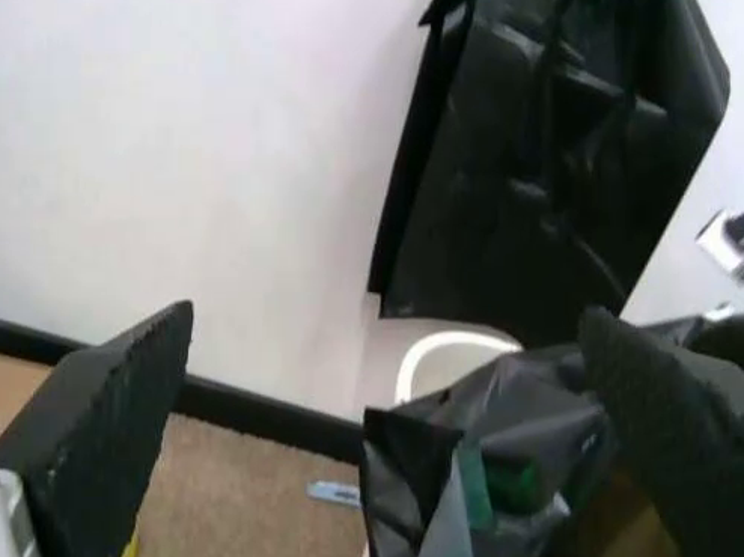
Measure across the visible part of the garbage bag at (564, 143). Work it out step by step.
Physical size ≈ 28.8 cm
Opposite edges: (411, 111), (694, 170)
Size in pixels = √((694 − 411)² + (170 − 111)²) = 289 px
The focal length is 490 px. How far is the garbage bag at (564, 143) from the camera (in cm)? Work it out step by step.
Distance from the camera = focal length × physical size ÷ size in pixels = 490 × 28.8 ÷ 289 = 48.8 cm
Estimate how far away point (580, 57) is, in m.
0.49
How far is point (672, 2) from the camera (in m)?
0.47
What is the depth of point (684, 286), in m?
0.66
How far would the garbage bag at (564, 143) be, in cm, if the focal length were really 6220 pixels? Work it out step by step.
Distance from the camera = focal length × physical size ÷ size in pixels = 6220 × 28.8 ÷ 289 = 619.8 cm
